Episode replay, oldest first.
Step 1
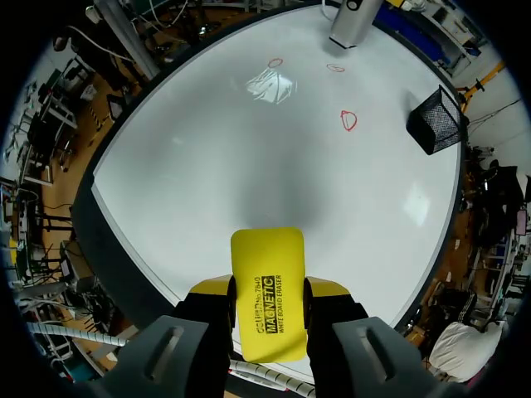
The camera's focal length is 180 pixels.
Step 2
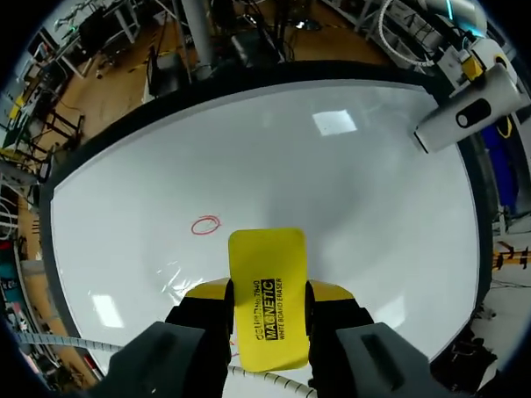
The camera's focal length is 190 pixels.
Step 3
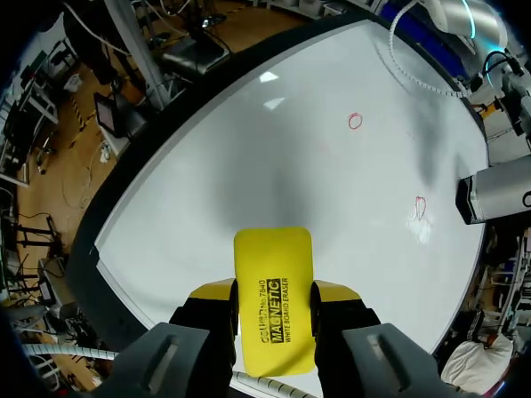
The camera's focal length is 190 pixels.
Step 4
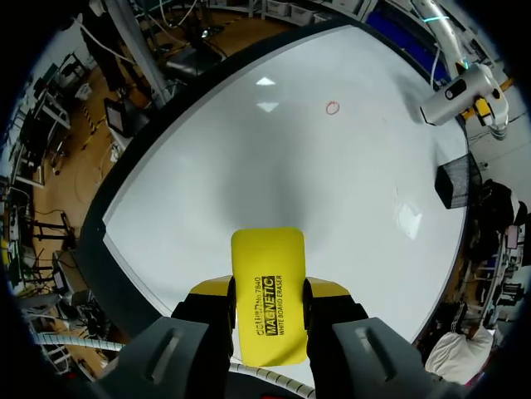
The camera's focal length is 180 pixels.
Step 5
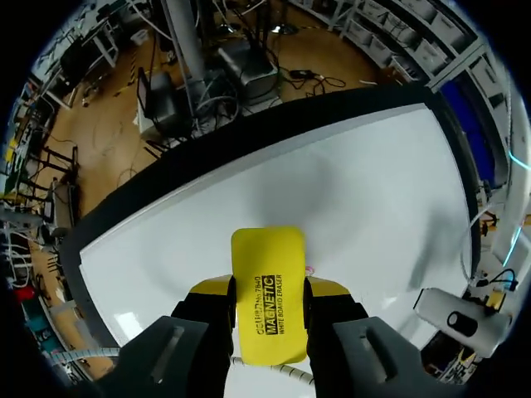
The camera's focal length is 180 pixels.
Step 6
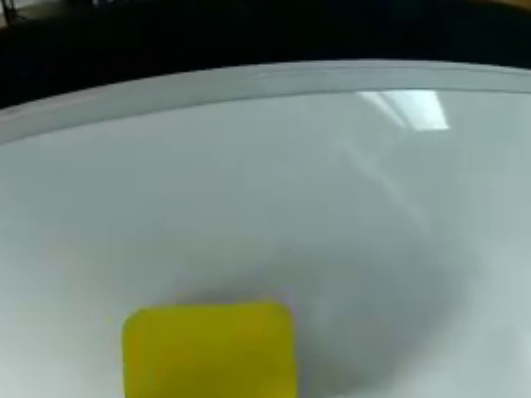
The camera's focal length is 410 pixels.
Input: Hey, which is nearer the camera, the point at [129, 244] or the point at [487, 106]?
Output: The point at [129, 244].
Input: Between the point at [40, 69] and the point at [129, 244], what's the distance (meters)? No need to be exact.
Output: 0.09 metres.
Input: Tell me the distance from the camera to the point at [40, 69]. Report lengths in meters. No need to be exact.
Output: 0.16 metres.
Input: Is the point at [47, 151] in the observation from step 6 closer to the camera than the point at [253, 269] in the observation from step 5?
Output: No.
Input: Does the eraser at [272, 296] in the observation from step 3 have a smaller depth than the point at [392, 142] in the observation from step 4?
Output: Yes.
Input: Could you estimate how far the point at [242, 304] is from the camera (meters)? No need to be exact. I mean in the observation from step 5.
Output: 0.09 metres.
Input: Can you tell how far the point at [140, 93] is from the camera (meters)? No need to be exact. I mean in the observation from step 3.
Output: 0.99 metres.
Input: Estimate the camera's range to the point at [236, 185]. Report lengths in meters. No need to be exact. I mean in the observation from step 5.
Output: 0.20 metres.
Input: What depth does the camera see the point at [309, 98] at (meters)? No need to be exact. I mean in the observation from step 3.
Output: 0.22 metres.
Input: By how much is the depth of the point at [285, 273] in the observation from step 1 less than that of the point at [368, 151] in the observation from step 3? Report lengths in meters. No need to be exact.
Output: 0.11 metres.
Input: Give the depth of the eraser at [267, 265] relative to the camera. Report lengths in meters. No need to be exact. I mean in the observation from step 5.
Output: 0.10 metres.
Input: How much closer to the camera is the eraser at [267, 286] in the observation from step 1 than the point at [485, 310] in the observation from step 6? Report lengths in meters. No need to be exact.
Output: 0.06 metres.
